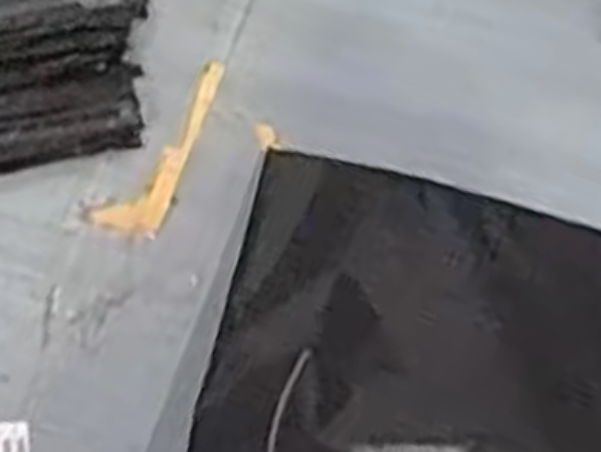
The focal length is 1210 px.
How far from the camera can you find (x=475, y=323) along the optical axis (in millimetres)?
588

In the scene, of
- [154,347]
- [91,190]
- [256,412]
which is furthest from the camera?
[91,190]

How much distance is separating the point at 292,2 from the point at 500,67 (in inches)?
5.45

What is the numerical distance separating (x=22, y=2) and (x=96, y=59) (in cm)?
5.6

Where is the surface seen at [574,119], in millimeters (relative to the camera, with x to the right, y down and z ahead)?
(164, -65, 753)

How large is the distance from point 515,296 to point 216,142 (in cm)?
19.6

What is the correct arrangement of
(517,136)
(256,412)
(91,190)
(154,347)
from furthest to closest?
1. (517,136)
2. (91,190)
3. (154,347)
4. (256,412)

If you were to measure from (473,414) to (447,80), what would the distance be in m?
0.279

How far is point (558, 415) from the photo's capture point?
551 millimetres

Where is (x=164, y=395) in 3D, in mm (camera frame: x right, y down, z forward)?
(-65, 80, 573)

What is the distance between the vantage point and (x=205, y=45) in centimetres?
75.2

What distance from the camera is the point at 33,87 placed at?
0.656 meters

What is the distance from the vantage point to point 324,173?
0.678m

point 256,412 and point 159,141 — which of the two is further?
point 159,141

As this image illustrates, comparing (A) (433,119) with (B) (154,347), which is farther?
(A) (433,119)

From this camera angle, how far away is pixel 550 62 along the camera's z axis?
0.783 m

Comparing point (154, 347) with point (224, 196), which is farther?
point (224, 196)

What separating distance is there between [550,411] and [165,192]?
0.237m

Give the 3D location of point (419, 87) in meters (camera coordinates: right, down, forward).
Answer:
(0.073, -0.086, 0.755)

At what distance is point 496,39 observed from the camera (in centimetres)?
79.1

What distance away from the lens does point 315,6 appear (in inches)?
30.96

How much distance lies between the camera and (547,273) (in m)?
0.631

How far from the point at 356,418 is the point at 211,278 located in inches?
4.83
